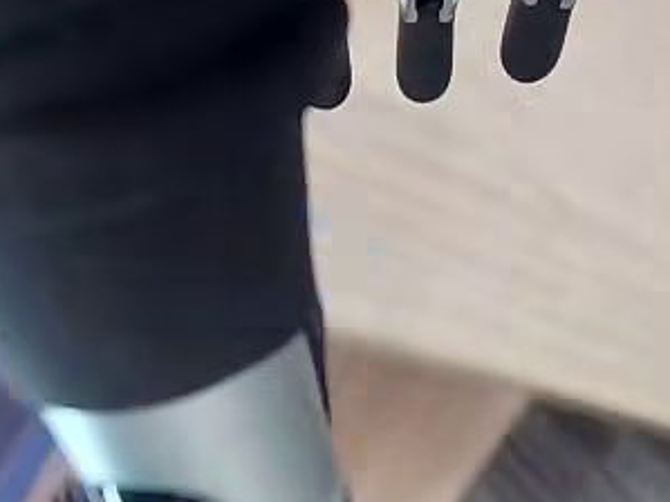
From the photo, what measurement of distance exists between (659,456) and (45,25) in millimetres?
770

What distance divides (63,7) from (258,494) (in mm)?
97

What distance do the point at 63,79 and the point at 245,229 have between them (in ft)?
0.091

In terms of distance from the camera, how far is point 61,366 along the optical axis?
9.4cm

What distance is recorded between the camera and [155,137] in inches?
2.50

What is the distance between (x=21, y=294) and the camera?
78mm

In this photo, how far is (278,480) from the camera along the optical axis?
0.406ft

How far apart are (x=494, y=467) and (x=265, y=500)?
767 mm

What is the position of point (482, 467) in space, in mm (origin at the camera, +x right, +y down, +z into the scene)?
(185, 270, 845)

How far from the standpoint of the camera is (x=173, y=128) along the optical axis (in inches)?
2.50

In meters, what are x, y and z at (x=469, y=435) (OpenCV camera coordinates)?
(0.167, 0.229, 0.836)

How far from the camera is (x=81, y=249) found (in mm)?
75

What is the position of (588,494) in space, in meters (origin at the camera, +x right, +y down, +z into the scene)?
(0.276, 0.265, 0.734)

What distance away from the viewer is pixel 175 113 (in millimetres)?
62

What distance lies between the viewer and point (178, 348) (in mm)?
98

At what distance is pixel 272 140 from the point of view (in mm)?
69
